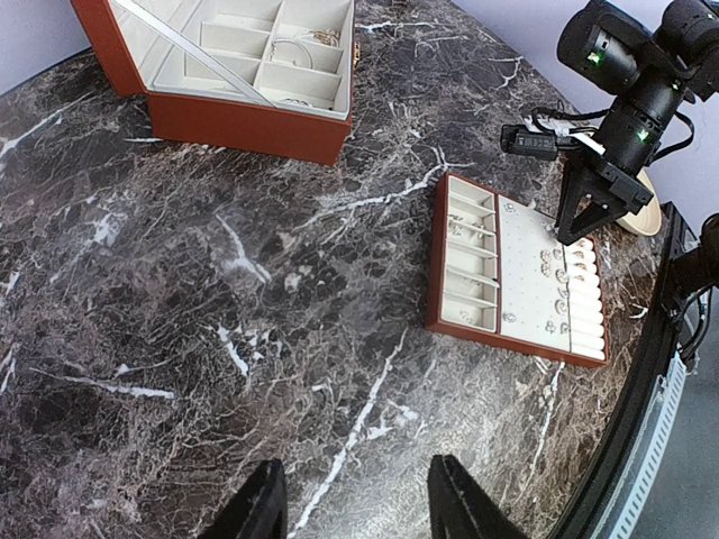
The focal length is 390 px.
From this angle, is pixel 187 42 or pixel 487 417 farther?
pixel 487 417

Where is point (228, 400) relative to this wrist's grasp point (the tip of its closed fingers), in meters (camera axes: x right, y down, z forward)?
(-0.086, 0.035, 0.155)

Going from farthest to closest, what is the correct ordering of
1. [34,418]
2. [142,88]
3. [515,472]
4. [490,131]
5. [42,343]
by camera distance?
1. [490,131]
2. [515,472]
3. [142,88]
4. [42,343]
5. [34,418]

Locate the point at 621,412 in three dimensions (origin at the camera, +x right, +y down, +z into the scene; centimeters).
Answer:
(30.8, 16.0, 34.2)

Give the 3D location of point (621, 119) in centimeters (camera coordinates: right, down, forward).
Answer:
(23.8, -13.3, 26.2)

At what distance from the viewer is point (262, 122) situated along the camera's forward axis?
11.74 inches

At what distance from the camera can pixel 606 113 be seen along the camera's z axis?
29.5cm

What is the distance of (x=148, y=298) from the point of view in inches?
10.11

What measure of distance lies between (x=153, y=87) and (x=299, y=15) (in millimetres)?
242

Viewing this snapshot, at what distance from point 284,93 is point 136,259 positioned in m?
0.22

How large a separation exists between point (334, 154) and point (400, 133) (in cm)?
10.2

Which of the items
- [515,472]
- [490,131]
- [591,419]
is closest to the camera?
[515,472]

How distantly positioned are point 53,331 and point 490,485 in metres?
0.36

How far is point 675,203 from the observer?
0.58 metres

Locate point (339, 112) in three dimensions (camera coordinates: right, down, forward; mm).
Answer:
(-9, -139, 319)

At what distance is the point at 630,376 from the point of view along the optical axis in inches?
14.37

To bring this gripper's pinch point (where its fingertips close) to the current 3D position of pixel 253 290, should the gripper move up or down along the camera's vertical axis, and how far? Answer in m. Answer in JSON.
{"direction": "up", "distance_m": 0.040}

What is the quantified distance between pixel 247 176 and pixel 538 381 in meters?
0.33

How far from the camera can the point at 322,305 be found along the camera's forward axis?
0.29 m

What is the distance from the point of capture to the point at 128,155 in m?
0.29

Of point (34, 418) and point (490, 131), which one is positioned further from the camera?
point (490, 131)

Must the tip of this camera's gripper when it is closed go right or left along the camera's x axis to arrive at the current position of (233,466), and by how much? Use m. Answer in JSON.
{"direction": "left", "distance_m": 0.082}

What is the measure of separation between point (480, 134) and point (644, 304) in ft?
1.07

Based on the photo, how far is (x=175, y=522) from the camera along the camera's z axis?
20.2cm

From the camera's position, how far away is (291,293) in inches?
11.49

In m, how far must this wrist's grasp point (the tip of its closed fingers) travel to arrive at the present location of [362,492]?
0.19
